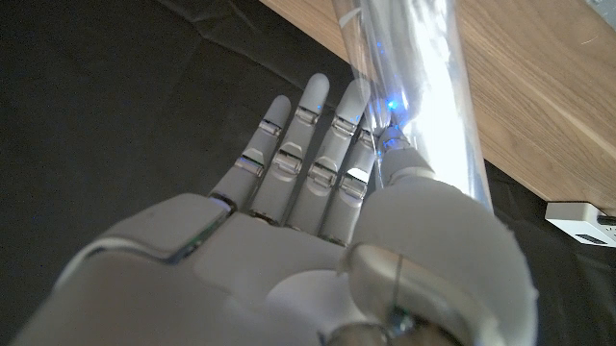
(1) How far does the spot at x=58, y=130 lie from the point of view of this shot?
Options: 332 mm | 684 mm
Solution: 332 mm
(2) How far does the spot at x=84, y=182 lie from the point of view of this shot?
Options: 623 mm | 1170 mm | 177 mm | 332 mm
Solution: 332 mm
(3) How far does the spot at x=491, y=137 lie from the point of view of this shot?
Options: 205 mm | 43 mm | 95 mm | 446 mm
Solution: 446 mm
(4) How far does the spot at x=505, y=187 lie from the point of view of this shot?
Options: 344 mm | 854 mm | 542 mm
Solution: 542 mm
